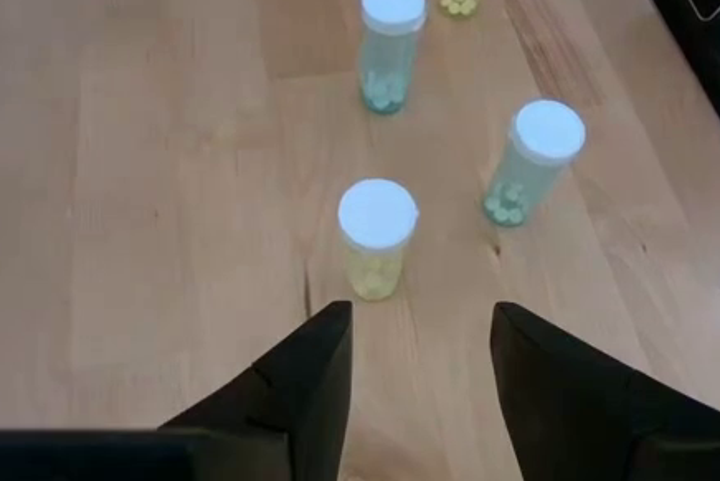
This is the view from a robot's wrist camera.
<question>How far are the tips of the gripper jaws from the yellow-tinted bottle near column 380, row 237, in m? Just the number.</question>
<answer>0.076</answer>
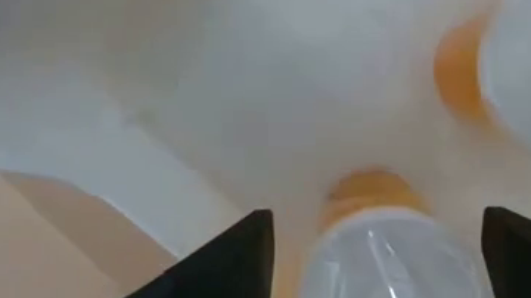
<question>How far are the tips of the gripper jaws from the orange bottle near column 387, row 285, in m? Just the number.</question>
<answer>0.012</answer>
